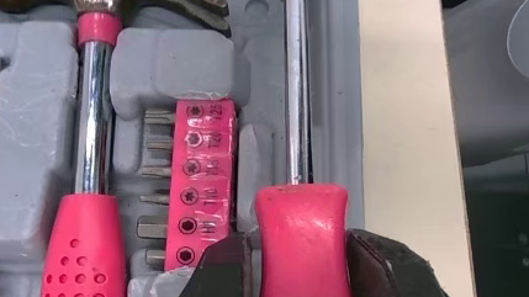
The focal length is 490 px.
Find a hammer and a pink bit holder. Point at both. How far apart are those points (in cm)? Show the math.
Hammer: pixel (89, 152), depth ≈ 13.0 cm
Pink bit holder: pixel (197, 183), depth ≈ 12.8 cm
Gap across the image ≈ 3.1 cm
Depth gap = 13.0 − 12.8 = 0.2 cm
Distance = √(gap across the image² + depth gap²) = √(3.1² + 0.2²) = 3.1 cm
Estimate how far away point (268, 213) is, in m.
0.088
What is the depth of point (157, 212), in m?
0.131
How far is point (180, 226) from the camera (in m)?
0.124
